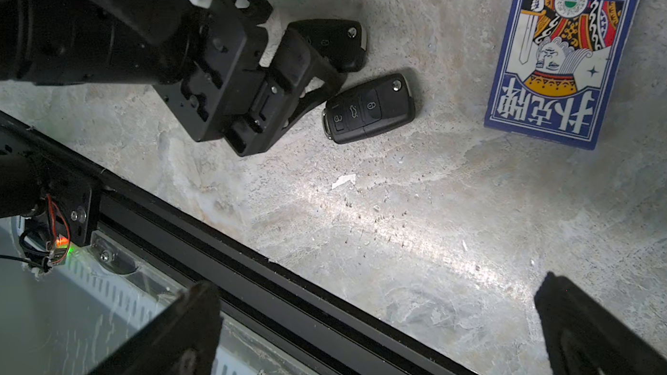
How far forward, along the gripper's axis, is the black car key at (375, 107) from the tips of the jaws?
0.154 meters.

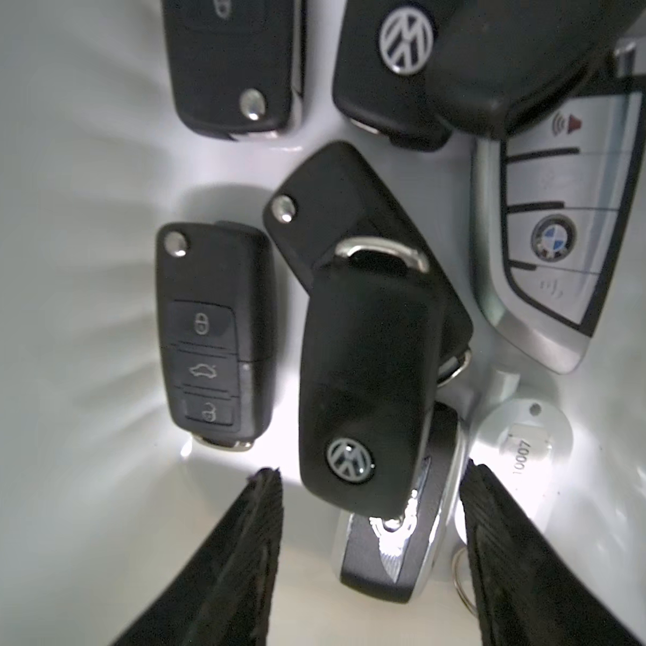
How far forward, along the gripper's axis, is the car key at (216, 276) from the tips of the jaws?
0.043 meters.

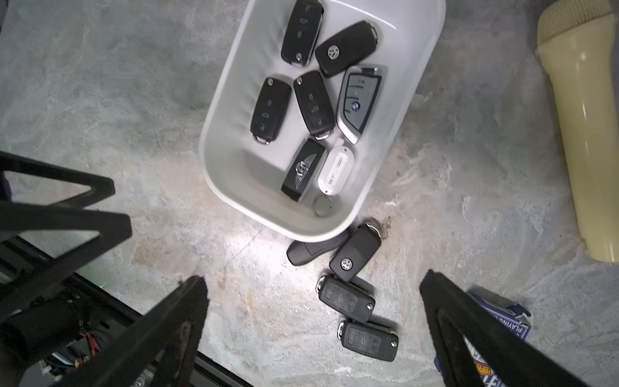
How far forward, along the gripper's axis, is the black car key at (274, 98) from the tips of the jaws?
0.212 meters.

